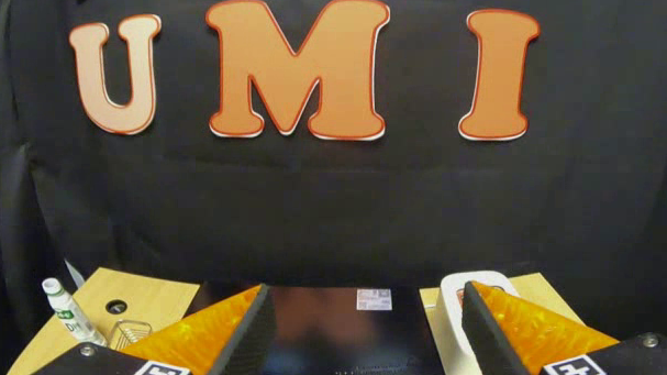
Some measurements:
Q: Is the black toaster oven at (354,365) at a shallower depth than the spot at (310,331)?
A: yep
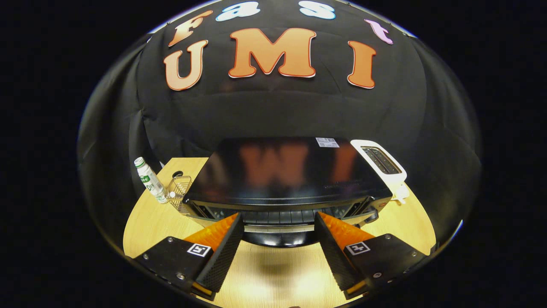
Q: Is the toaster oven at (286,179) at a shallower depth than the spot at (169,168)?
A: yep
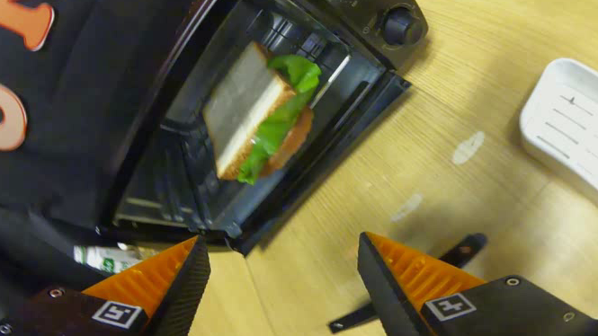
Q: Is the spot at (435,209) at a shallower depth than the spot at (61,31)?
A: yep
